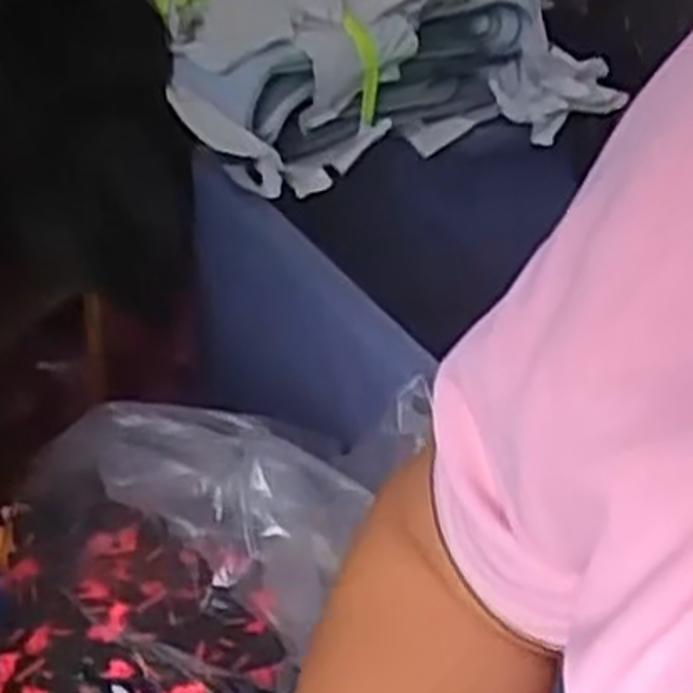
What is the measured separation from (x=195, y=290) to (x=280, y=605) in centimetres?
59.8

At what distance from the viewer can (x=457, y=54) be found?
1.202 meters

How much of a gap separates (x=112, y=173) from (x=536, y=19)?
51.4 cm

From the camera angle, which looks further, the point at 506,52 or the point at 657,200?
the point at 506,52

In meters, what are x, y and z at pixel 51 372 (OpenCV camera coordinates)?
(-0.301, 0.028, 1.184)

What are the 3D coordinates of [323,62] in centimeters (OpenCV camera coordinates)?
(-1.9, -25.6, 106.0)

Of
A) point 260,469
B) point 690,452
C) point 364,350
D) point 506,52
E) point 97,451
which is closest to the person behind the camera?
point 690,452

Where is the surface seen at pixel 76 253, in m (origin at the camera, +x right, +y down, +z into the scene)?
(-0.256, -0.087, 1.110)

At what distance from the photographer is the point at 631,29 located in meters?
1.334

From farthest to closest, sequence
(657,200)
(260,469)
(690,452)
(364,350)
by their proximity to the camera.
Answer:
(364,350), (260,469), (657,200), (690,452)

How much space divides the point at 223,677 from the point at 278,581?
63 mm

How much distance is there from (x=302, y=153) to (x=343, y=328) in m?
0.189

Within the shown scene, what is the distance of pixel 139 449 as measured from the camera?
73.4cm

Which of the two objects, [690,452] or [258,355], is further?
[258,355]

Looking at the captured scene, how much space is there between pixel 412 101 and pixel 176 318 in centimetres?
33.3

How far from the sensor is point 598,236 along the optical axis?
0.239 meters

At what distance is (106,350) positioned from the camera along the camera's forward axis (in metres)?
1.217

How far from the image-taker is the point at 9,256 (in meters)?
1.095

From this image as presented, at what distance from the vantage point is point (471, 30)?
1.206 metres

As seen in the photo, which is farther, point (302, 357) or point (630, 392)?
point (302, 357)

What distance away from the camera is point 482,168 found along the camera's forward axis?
123.2 cm

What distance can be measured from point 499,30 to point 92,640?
0.835 meters

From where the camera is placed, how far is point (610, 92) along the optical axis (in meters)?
1.236
